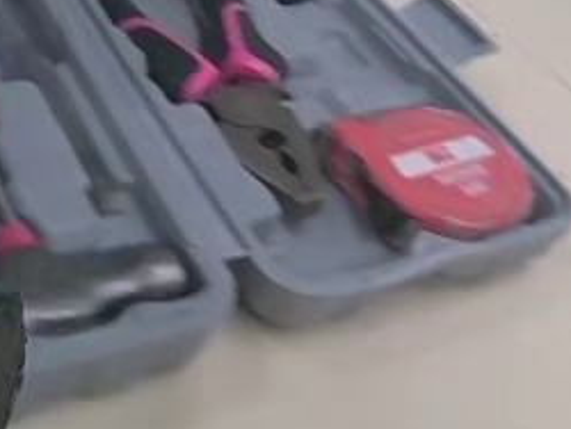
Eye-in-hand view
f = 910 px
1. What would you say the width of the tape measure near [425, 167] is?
Around 6.0 cm
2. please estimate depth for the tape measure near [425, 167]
Around 27.7 cm
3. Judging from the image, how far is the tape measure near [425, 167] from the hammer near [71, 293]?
Around 11.8 cm
